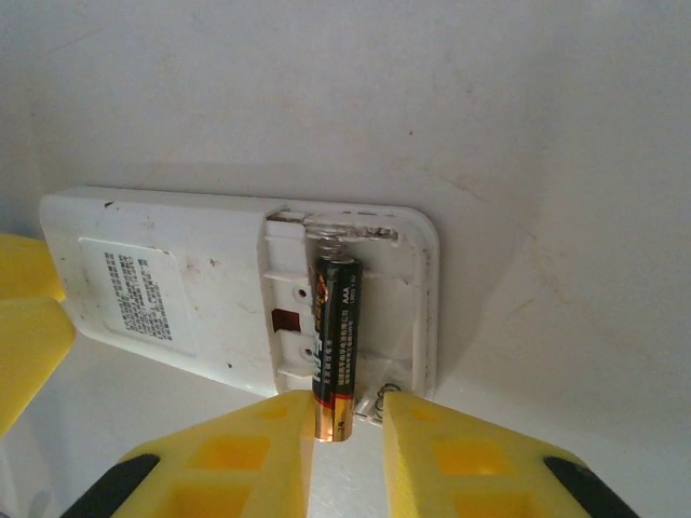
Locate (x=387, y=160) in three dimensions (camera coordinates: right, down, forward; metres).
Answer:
(0.009, -0.021, 0.092)

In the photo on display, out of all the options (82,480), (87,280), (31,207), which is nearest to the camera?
(87,280)

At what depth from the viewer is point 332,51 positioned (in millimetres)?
89

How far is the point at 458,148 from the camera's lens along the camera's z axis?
0.084 metres

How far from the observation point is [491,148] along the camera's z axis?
81mm

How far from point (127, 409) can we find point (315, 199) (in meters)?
0.143

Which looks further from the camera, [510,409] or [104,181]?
[104,181]

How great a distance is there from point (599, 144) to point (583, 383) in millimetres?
48

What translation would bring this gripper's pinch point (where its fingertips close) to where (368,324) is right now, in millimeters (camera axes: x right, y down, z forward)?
(4, -19, 3)

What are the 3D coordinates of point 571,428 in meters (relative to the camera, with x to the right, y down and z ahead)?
(0.050, 0.037, 0.091)

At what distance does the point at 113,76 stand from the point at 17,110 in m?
0.057

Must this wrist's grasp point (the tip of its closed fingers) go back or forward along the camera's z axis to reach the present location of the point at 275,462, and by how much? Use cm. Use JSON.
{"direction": "back", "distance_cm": 3.1}

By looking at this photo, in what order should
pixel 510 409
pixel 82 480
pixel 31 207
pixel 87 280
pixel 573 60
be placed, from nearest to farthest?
pixel 573 60 < pixel 510 409 < pixel 87 280 < pixel 31 207 < pixel 82 480

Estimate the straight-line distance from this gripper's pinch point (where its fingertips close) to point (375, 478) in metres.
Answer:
0.045

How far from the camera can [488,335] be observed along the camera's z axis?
3.68 inches

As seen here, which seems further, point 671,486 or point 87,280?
point 87,280

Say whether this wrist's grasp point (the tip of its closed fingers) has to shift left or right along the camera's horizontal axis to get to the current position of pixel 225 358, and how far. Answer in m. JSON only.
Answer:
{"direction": "left", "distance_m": 0.032}

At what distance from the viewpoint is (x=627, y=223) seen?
74 millimetres

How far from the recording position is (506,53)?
7.5cm

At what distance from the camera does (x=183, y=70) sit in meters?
0.109

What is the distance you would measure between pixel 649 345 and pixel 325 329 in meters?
0.063

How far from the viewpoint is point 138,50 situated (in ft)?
0.375

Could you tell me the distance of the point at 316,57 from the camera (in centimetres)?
9.1

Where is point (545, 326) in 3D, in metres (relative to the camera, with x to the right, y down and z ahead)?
(0.042, 0.014, 0.087)

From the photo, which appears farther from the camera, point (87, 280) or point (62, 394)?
point (62, 394)

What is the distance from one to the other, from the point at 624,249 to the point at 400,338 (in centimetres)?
4.7

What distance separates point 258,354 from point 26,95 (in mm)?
125
